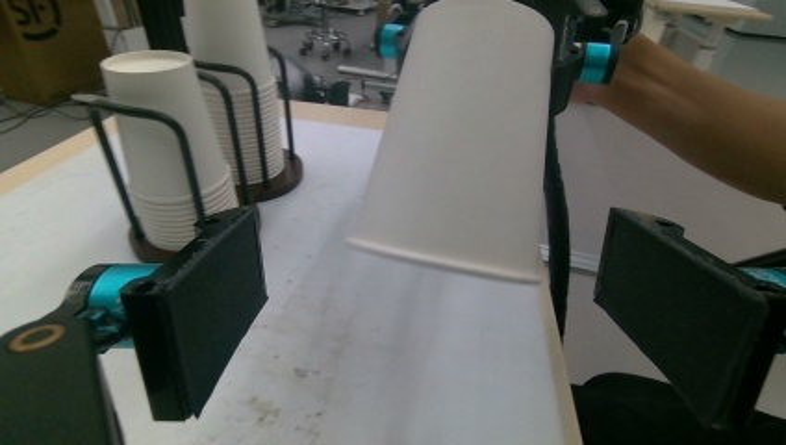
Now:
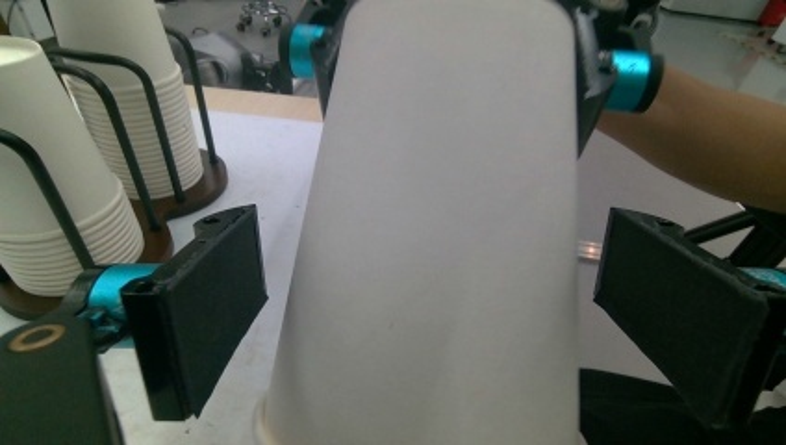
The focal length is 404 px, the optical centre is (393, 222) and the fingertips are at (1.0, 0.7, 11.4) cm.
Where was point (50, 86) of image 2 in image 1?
[193, 89]
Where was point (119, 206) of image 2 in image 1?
[226, 185]
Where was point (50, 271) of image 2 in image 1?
[179, 229]
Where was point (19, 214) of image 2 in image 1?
[164, 180]
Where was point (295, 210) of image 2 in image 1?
[357, 199]
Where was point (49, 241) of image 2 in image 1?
[181, 204]
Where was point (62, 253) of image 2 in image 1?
[188, 214]
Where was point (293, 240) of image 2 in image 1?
[352, 222]
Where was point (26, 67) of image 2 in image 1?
[179, 73]
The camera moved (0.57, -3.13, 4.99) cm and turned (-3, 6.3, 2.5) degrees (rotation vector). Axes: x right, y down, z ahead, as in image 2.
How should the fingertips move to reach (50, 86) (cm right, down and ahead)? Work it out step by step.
In image 1: (193, 89)
Lens distortion: small
Corrected for the turn = (193, 89) rotated by (3, -6.3, -2.5) degrees = (123, 66)
Shift in x = 123 - 50 = 73 px
Pixels from centre = 123 - 393 = -270 px
Depth = (focal length · move right - pixels from centre · move ahead) / shift = (404 · 0.57 - (-270) · 4.99) / 73 = (230.28 - (-1347.3)) / 73 = 1577.58 / 73 = 21.6 cm
Right of the camera ≈ -18.5 cm
Down from the camera ≈ -7.4 cm
Offset = (right, down, depth) - fingertips = (-18.5, -7.4, 21.6) - (1.0, 0.7, 11.4) = (-19.5, -8.1, 10.2) cm
If I closed now, would that point be between the fingertips? no
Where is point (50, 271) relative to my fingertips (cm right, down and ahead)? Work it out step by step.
In image 1: (179, 229)
Lens distortion: small
Corrected for the turn = (179, 229) rotated by (3, -6.3, -2.5) degrees = (118, 219)
Shift in x = 118 - 50 = 68 px
Pixels from centre = 118 - 393 = -275 px
Depth = (focal length · move right - pixels from centre · move ahead) / shift = (404 · 0.57 - (-275) · 4.99) / 68 = (230.28 - (-1372.25)) / 68 = 1602.53 / 68 = 23.6 cm
Right of the camera ≈ -20.3 cm
Down from the camera ≈ 2.9 cm
Offset = (right, down, depth) - fingertips = (-20.3, 2.9, 23.6) - (1.0, 0.7, 11.4) = (-21.3, 2.2, 12.2) cm
If I closed now, would that point be between the fingertips? no
